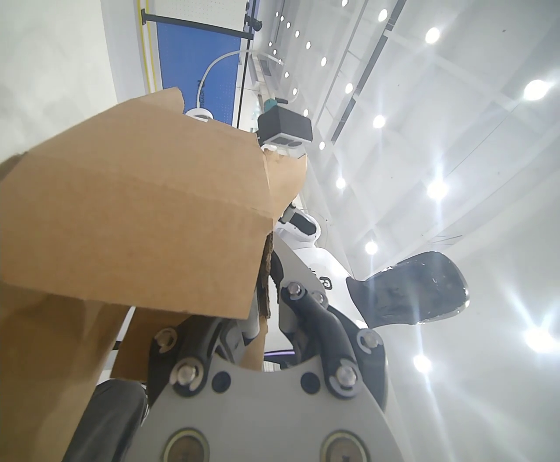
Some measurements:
The point at (212, 37) and the point at (134, 257): which of them is farther from the lens? Use a full sentence.
=> Out of the point at (212, 37) and the point at (134, 257), the one further from the camera is the point at (212, 37).
For this image, is the camera closer to the point at (441, 388) or not, when compared with the point at (297, 285)?
=> No
At what distance from the camera does the point at (477, 69) appear? Answer in metres. Use a full sentence.
=> The point at (477, 69) lies at roughly 2.84 metres from the camera.
